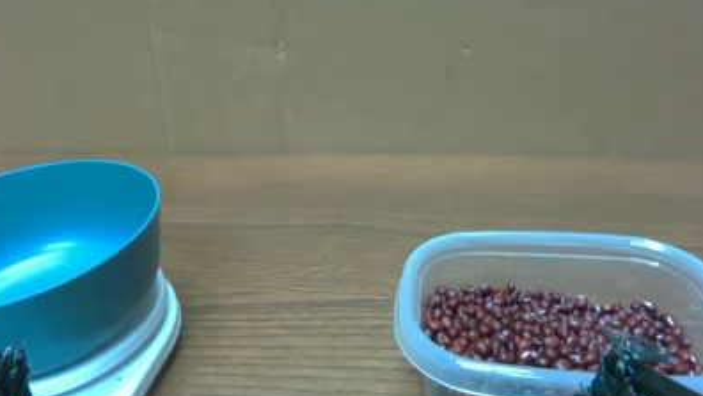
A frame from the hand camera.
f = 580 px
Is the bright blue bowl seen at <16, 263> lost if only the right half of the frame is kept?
Yes
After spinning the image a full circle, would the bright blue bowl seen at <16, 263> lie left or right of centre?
Left
